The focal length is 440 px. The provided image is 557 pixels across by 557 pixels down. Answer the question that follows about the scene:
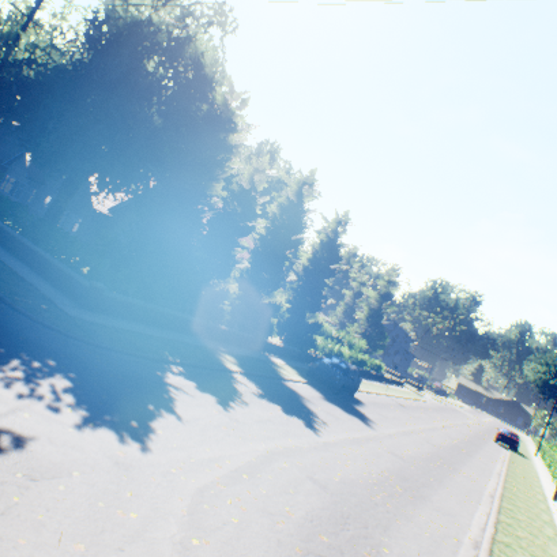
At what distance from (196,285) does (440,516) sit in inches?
528

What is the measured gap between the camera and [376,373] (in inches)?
1829

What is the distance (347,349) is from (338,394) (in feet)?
57.2

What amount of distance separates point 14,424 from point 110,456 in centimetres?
146

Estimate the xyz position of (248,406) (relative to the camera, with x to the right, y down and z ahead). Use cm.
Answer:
(-93, 368, 1343)

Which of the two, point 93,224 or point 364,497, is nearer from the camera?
point 364,497

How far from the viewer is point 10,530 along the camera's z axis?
4.53m

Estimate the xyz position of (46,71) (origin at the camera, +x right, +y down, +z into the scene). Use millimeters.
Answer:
(-9251, -8257, 15904)

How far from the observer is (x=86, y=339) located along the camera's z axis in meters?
11.3

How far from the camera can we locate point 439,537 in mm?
11017

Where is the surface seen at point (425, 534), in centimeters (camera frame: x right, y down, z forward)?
(320, 555, 1071)

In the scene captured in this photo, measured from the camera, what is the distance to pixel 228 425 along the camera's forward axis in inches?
428

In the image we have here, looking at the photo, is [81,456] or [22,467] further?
[81,456]

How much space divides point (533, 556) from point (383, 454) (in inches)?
184

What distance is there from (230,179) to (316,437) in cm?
1590

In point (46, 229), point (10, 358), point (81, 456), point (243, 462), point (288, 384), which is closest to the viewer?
point (81, 456)

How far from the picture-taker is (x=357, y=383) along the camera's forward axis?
2672 cm

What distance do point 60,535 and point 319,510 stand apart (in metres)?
5.37

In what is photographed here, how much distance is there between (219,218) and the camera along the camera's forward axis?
820 inches

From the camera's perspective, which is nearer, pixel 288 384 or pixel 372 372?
pixel 288 384

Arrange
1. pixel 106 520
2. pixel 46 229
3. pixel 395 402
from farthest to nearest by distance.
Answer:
pixel 395 402 > pixel 46 229 > pixel 106 520

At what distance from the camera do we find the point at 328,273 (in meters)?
30.8

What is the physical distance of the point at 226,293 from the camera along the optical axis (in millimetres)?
20521
